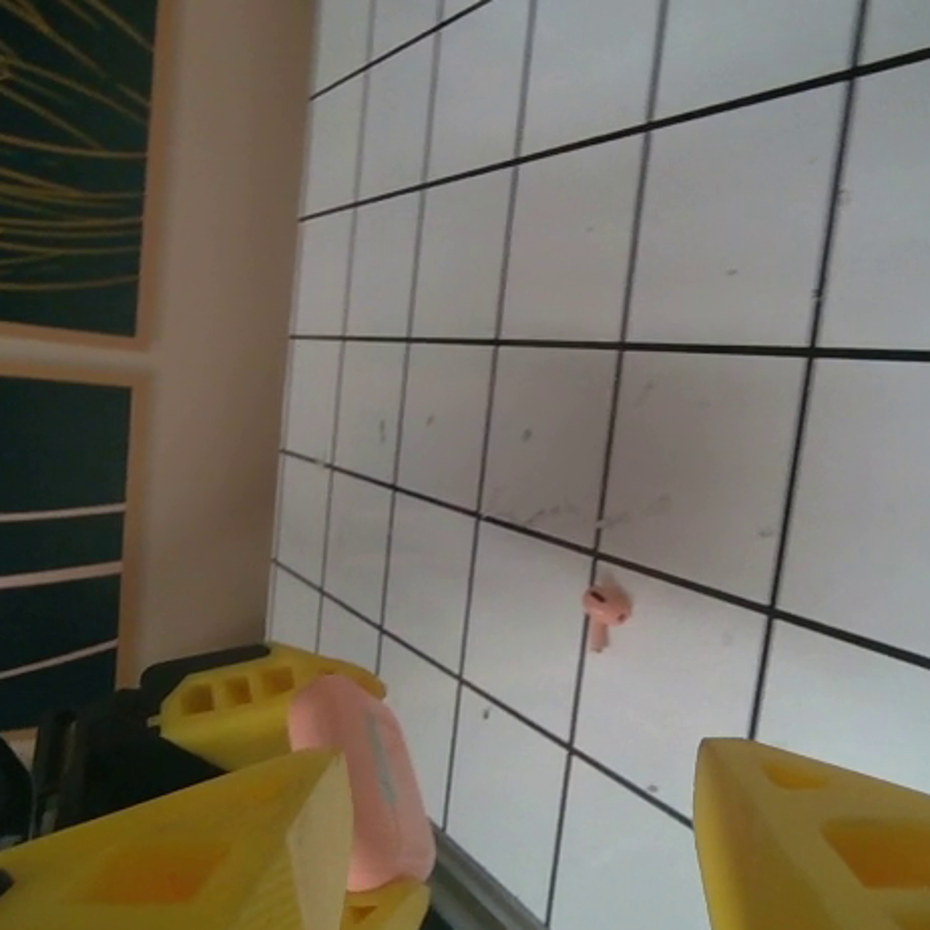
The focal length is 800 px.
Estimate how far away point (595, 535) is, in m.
0.386
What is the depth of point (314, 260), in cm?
65.5
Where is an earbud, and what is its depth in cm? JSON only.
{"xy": [607, 609], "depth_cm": 36.6}
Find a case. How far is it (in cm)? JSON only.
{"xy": [364, 772], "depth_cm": 20.3}
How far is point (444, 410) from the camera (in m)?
0.495
